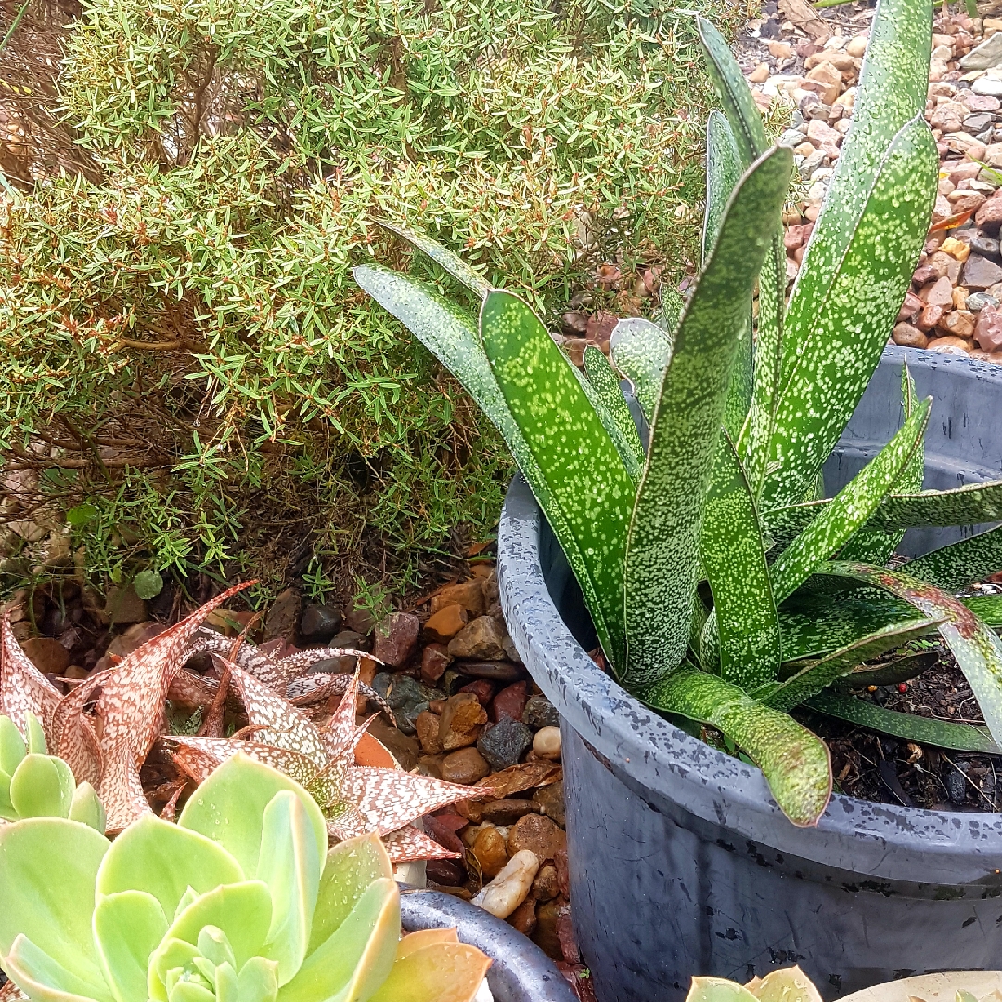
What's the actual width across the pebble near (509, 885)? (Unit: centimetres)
approx. 1.9 cm

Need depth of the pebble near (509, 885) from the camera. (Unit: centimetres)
approx. 70.3 cm

